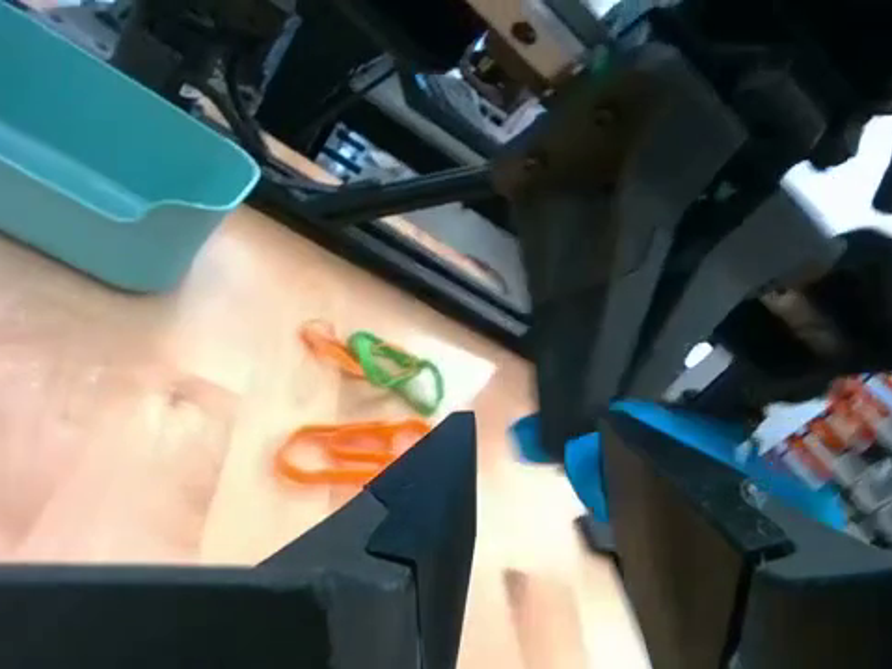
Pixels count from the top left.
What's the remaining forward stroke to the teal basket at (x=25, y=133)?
About 8.9 inches.
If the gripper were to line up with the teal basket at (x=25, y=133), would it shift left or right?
Left.
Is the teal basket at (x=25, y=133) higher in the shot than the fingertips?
Yes.
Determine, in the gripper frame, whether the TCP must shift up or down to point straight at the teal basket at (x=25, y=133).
Up.
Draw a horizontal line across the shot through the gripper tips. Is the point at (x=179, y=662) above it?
No.
